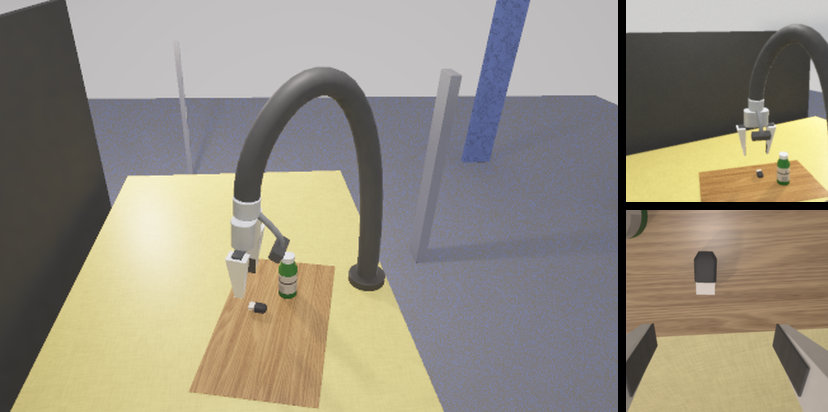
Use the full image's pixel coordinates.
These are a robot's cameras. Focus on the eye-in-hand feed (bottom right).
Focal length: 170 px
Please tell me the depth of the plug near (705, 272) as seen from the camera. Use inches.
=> The camera is 6.0 in from the plug near (705, 272).
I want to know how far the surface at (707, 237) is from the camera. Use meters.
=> Looks like 0.154 m.
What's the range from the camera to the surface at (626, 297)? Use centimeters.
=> Looks like 17.5 cm.
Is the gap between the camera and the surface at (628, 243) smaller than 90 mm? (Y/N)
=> N
